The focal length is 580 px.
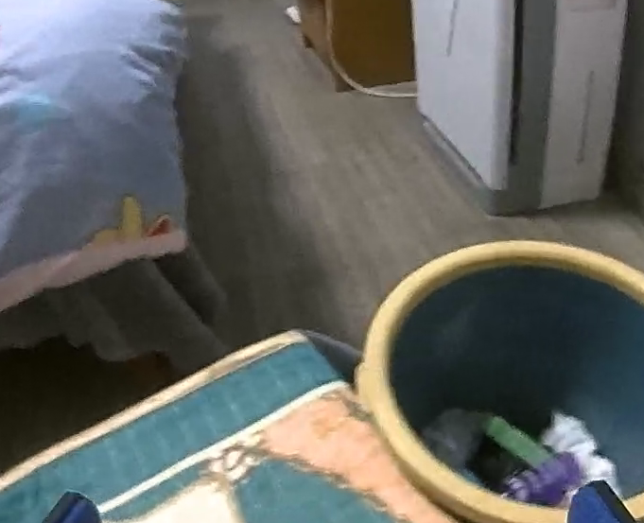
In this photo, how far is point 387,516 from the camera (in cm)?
32.7

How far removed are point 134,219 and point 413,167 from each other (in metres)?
0.75

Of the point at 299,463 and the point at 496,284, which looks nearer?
the point at 299,463

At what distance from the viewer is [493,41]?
80.3cm

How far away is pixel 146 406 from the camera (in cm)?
41.8

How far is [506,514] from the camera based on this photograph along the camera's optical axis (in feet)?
0.94

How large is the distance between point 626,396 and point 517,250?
167mm

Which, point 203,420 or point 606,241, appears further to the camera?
point 606,241

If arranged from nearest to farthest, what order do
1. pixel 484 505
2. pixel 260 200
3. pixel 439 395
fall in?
pixel 484 505 < pixel 439 395 < pixel 260 200

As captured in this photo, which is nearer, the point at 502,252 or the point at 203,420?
the point at 203,420

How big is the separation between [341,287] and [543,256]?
435mm

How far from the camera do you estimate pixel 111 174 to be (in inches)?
17.96

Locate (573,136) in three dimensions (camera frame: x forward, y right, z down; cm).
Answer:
(90.0, 41.7, -21.8)

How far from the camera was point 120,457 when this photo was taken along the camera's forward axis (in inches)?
15.15

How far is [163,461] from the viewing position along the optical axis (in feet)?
1.24

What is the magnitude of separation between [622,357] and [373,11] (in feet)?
3.72

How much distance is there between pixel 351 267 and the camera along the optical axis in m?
0.90

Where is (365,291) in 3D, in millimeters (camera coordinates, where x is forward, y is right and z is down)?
(854, 64, 44)

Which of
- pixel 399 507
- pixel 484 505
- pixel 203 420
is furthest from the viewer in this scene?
pixel 203 420

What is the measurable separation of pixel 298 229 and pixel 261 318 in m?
0.22

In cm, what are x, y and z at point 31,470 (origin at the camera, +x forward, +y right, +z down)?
(37.7, -22.0, 15.0)

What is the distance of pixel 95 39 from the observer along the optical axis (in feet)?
1.51

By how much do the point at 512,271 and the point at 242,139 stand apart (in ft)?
3.12
